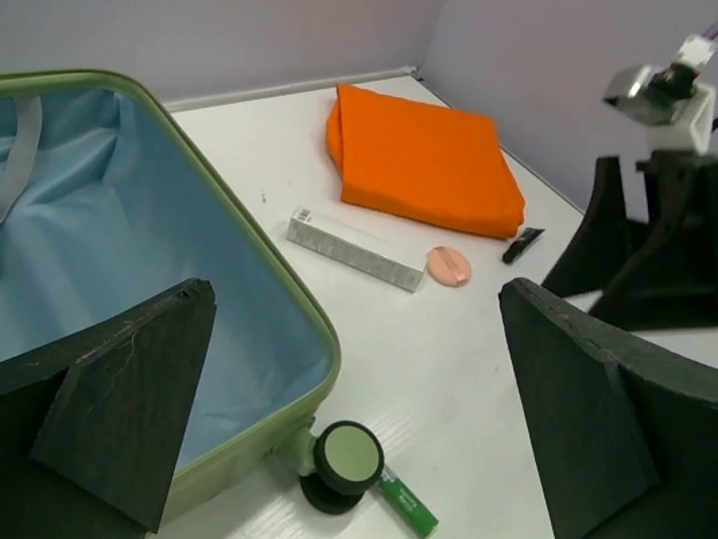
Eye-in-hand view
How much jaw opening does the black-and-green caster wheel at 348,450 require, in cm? approximately 5.2 cm
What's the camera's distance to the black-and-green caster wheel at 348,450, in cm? approximately 40.5 cm
